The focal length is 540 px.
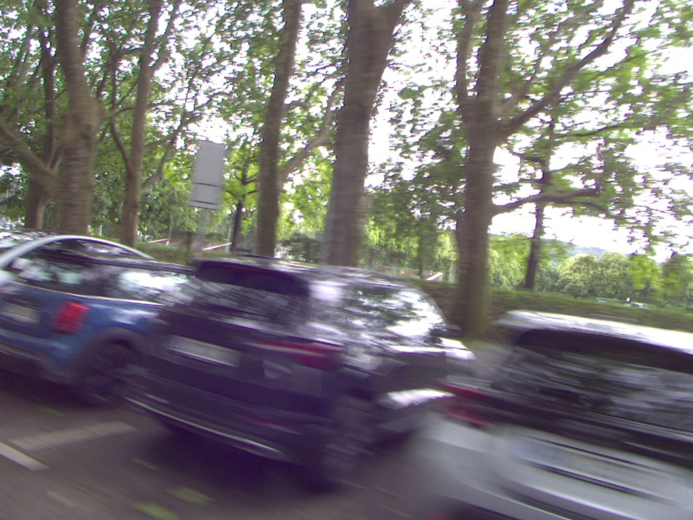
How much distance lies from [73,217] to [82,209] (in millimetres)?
264

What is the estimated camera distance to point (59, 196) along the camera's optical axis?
1173cm

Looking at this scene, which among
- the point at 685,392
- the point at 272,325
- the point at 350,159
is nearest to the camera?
the point at 685,392

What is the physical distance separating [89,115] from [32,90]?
1.53 m

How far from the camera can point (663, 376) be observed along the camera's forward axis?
2.89m

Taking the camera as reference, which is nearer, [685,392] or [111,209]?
[685,392]

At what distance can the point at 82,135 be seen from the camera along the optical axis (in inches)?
460

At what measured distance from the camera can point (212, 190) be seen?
10.2 m

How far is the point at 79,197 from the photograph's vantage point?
11.7 metres

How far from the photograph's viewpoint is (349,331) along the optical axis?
3.84 meters

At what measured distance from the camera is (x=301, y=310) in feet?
11.8

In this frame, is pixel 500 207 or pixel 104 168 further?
pixel 104 168

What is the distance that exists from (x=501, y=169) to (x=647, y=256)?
12.6 metres

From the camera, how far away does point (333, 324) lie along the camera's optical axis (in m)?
3.64

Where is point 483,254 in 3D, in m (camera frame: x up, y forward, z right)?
(0.13, 14.32, 3.58)

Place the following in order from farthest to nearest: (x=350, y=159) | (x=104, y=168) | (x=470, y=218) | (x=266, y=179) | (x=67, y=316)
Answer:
(x=104, y=168) > (x=266, y=179) > (x=470, y=218) > (x=350, y=159) > (x=67, y=316)

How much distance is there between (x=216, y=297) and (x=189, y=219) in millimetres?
40887

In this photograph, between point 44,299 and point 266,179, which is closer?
point 44,299

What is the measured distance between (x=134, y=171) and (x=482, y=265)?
1434 centimetres

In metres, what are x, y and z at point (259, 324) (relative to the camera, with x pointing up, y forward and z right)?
(-0.40, 3.48, -0.57)

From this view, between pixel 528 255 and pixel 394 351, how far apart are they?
76.0 feet

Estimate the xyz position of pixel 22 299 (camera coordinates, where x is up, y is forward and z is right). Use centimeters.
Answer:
(-37, 511, -312)

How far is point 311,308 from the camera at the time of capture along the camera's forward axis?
12.1 feet
